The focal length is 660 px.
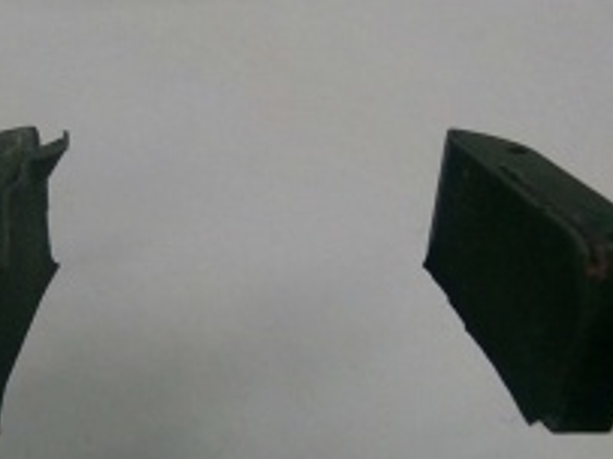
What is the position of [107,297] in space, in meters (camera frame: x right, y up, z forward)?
(-0.045, -0.015, 0.142)

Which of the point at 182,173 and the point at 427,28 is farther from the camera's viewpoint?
the point at 427,28

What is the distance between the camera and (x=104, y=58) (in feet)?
0.627

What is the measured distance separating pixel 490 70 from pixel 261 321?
5.87 inches

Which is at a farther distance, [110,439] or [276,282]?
[276,282]

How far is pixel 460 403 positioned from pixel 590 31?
20.3 centimetres

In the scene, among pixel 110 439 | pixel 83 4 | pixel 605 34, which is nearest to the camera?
pixel 110 439

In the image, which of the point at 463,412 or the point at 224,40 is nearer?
the point at 463,412

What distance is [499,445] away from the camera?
15.2 cm

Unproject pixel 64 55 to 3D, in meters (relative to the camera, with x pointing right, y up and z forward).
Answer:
(-0.072, 0.052, 0.186)

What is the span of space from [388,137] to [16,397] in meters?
0.134

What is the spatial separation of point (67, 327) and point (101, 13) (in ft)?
0.384

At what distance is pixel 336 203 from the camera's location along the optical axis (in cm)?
18.3

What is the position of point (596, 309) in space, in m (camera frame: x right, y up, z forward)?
(0.034, -0.009, 0.083)

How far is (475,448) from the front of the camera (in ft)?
0.490

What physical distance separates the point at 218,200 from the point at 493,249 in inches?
3.42

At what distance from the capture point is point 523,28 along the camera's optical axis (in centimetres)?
27.9

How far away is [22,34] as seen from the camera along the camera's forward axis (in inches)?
7.37

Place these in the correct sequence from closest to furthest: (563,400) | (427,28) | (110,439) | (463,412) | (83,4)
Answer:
(563,400) < (110,439) < (463,412) < (83,4) < (427,28)

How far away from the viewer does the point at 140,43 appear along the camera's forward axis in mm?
200

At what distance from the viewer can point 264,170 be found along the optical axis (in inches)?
7.17

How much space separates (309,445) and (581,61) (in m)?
0.207

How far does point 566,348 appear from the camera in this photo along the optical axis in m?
0.086
